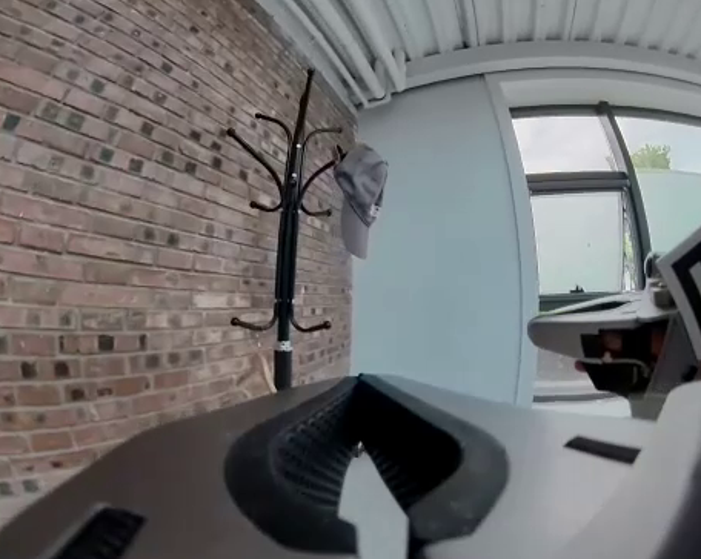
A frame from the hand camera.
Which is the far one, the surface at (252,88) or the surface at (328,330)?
the surface at (328,330)
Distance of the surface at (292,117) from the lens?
1.03 m
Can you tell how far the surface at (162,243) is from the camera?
0.57 m
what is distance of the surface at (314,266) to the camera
1.26 m
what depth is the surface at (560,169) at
1.30 m
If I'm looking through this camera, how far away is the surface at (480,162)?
1.29 m
